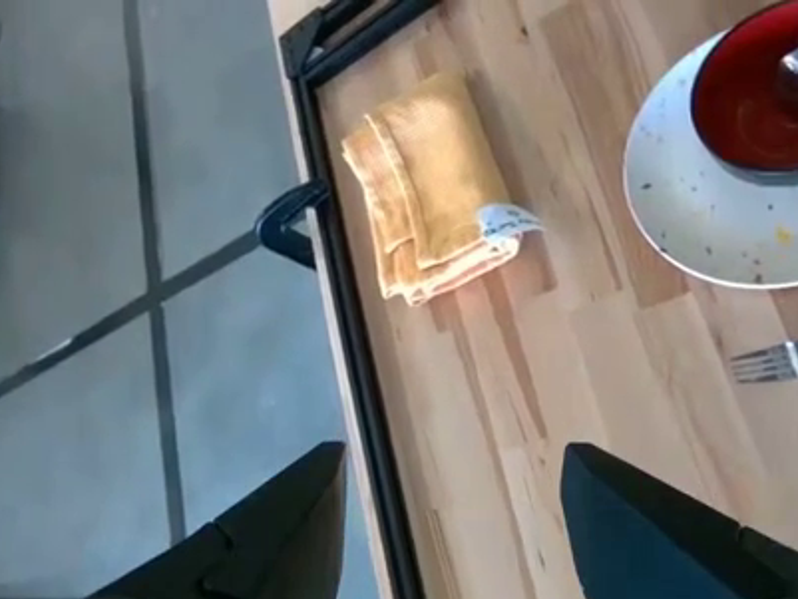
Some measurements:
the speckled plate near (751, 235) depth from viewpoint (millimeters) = 450
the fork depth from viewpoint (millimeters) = 425
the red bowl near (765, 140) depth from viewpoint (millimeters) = 416
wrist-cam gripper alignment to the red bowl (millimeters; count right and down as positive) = (221, -50)
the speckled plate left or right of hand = right
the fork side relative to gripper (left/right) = right
